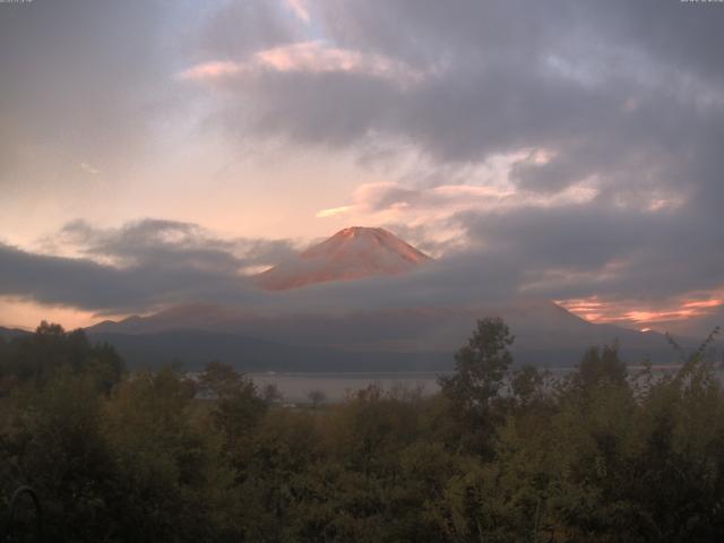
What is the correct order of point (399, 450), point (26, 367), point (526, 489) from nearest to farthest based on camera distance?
point (526, 489) < point (399, 450) < point (26, 367)

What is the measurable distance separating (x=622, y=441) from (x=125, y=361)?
6486 cm

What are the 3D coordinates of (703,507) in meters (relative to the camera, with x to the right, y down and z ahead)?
(6.59, 4.56, 14.81)

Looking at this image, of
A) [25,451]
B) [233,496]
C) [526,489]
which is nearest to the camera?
[25,451]

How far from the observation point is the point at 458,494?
19078 millimetres

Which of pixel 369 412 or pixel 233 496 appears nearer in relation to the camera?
pixel 233 496

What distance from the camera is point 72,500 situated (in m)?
13.4

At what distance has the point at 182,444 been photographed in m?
20.5

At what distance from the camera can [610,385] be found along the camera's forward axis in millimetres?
17844

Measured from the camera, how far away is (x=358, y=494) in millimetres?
27062

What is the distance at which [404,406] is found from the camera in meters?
46.0

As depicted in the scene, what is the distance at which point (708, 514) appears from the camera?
14773 mm

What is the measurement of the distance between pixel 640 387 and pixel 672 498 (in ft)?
9.91

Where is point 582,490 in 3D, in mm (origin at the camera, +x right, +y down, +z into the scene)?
(4361, 4339, 15195)

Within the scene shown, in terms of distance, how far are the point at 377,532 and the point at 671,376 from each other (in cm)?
1033

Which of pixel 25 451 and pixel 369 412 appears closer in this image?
pixel 25 451

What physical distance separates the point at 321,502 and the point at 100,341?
170 ft

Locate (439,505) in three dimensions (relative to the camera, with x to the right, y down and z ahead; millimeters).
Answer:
(2181, 6575, 21578)

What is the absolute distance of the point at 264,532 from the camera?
22.6 m

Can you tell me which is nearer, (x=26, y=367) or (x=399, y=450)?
(x=399, y=450)

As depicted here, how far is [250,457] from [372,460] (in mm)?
7631

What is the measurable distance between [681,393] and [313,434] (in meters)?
27.4

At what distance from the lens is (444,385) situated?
46219 millimetres
